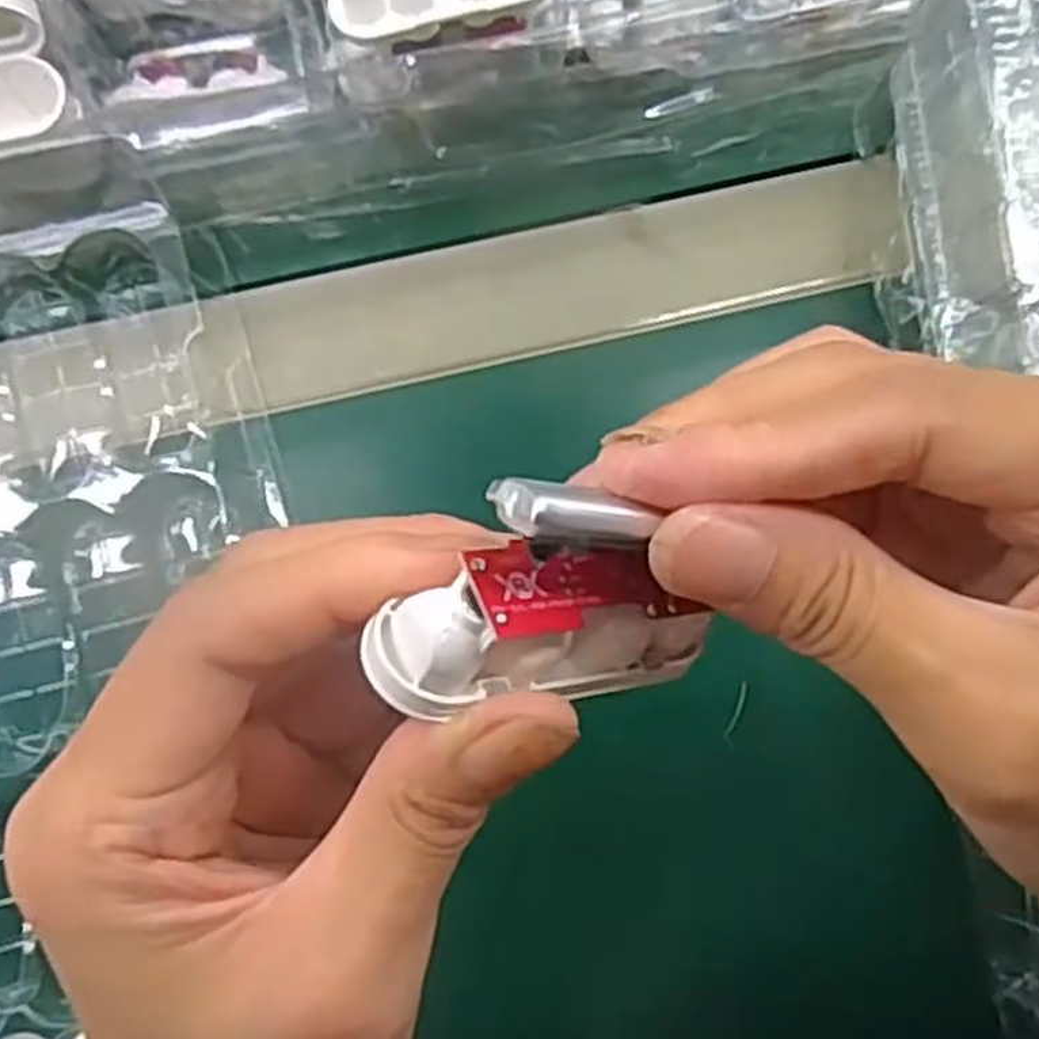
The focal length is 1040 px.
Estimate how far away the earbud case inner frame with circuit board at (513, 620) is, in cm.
16.4
